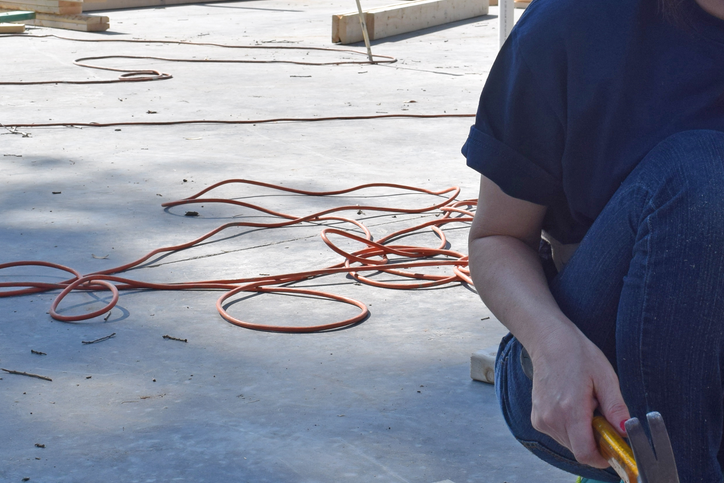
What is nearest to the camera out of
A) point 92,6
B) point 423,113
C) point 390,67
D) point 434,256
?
point 434,256

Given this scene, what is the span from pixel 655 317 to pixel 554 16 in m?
0.52

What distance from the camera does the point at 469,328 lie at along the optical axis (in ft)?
12.6

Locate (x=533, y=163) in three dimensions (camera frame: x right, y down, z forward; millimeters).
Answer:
(272, -123, 2154)

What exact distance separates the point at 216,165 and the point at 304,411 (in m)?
2.94

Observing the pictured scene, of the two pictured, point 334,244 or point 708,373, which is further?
point 334,244

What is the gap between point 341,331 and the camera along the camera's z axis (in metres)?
3.80

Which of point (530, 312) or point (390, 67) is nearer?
point (530, 312)

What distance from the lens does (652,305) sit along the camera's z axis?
1.93m

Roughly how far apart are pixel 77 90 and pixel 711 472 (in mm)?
6696

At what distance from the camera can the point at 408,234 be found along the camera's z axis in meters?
4.77

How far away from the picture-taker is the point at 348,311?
399 cm

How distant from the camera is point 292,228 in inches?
194

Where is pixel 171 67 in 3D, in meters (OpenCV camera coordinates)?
(-1.28, -1.17, 9.30)

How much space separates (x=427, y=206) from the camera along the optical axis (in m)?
5.21

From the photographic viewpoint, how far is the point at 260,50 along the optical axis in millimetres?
10318

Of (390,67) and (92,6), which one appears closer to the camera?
(390,67)

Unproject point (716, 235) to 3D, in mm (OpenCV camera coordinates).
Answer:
(496, -8, 1889)

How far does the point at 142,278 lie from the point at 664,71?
8.13 ft

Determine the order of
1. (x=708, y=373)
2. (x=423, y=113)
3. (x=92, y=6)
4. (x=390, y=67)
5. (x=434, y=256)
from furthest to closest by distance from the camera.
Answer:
(x=92, y=6) > (x=390, y=67) > (x=423, y=113) > (x=434, y=256) > (x=708, y=373)

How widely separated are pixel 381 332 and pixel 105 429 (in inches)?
38.0

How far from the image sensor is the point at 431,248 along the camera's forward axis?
4.60m

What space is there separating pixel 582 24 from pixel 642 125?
0.61 ft
